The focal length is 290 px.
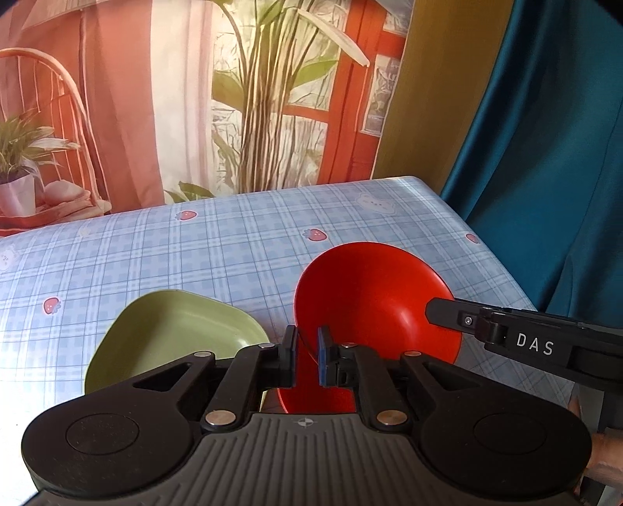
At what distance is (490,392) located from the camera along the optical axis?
0.202 ft

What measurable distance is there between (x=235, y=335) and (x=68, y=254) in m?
0.252

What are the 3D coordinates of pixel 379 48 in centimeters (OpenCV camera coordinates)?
(10.9, -31.1, 33.8)

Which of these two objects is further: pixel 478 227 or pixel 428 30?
pixel 478 227

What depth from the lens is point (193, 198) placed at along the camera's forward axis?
465 millimetres

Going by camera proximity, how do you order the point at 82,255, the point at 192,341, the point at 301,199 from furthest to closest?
the point at 301,199
the point at 82,255
the point at 192,341

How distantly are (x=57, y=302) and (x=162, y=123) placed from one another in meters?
0.280

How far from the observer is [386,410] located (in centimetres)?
6.0

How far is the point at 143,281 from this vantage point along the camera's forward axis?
0.270 m

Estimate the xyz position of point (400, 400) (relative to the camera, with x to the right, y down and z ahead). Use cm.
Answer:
(2.4, 3.5, 6.4)

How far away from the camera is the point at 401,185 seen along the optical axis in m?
0.485

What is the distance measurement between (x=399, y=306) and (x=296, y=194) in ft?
0.873

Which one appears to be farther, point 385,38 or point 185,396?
point 385,38

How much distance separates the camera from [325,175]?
48.6 cm

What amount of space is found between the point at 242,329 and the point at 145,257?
0.517 ft

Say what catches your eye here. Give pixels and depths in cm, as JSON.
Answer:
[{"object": "green rounded-square plate", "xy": [175, 335], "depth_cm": 22.4}, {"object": "teal curtain", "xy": [545, 156], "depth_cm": 31.1}, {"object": "printed backdrop", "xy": [195, 97], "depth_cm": 34.1}, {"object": "red bowl", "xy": [374, 304], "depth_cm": 20.7}, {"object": "table", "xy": [234, 241], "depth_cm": 33.0}]

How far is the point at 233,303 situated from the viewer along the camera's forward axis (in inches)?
10.64

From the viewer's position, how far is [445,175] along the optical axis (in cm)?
60.8
